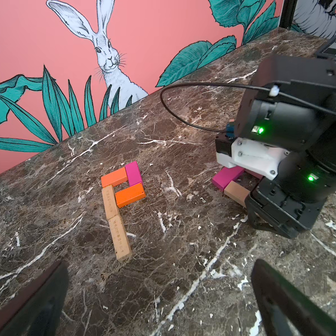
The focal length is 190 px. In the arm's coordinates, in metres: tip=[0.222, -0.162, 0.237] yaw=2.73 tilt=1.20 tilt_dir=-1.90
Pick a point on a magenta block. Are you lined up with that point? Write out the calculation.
Magenta block: pixel (134, 173)
Spot straight below the gripper: (193, 314)
Error right in the picture: about -0.102 m
Error up in the picture: about 0.235 m
Picture right, in the arm's axes = (cos(yaw), sin(yaw)) = (cos(2.73), sin(2.73)) = (-0.916, 0.400)
Picture up, in the arm's axes = (-sin(yaw), cos(yaw)) = (-0.400, -0.916)
Move = error right * picture right + error up * picture up = -0.102 * (-0.916, 0.400) + 0.235 * (-0.400, -0.916) = (-0.001, -0.256) m
Goal = tip + move = (0.222, -0.162) + (-0.001, -0.256) = (0.221, -0.418) m
Length of the move = sqrt((-0.001)^2 + (-0.256)^2) = 0.256 m
Lined up (within 0.02 m)? 0.256 >= 0.02, so no
